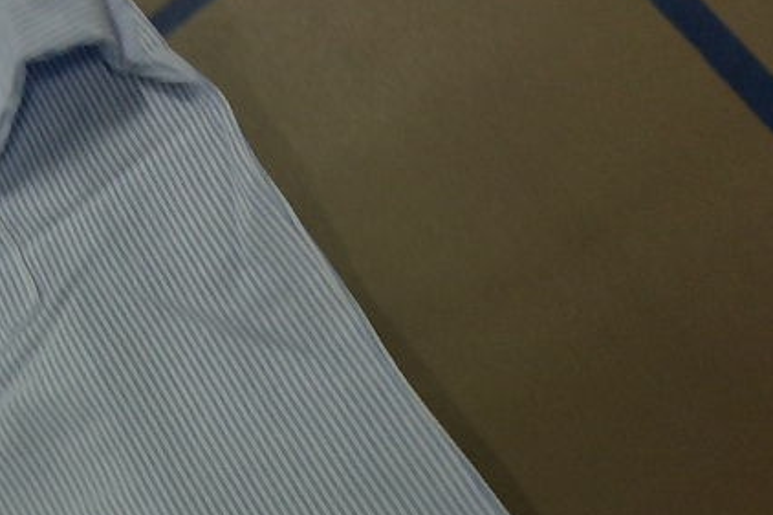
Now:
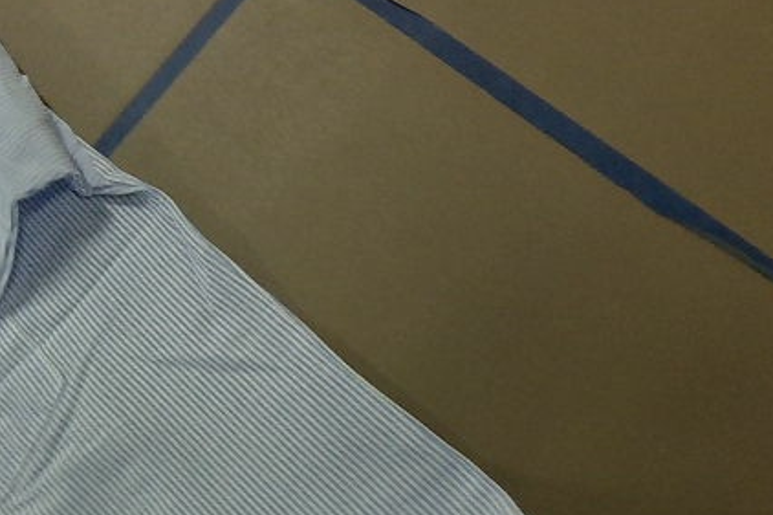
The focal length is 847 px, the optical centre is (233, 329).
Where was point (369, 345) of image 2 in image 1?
[429, 352]
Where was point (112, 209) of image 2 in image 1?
[148, 98]
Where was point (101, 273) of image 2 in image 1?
[114, 177]
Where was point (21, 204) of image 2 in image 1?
[34, 65]
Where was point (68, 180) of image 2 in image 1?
[101, 48]
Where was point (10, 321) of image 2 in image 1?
out of view
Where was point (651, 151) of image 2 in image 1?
out of view
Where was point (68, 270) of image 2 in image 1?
[74, 162]
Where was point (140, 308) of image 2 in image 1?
[152, 233]
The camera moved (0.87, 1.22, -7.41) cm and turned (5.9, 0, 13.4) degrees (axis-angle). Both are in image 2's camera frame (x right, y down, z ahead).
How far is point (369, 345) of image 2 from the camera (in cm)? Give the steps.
In image 1: (429, 352)
Lens distortion: small
With the camera's turn undone = (429, 352) rotated by (-5.9, 0, -13.4) degrees = (440, 393)
Parallax in x = 440 - 369 = 71 px
Pixels from centre = 440 - 233 = 207 px
Depth = (focal length * move right - pixels from centre * move ahead) / parallax = (847 * 0.87 - 207 * (-7.41)) / 71 = (736.89 - (-1533.87)) / 71 = 2270.76 / 71 = 32.0 cm
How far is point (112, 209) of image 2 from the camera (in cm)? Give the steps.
In image 1: (148, 98)
Lens distortion: small
With the camera's turn undone = (148, 98) rotated by (-5.9, 0, -13.4) degrees = (110, 214)
Parallax in y = 214 - 209 = 5 px, too small to triangulate
Estimated depth: about 36.4 cm
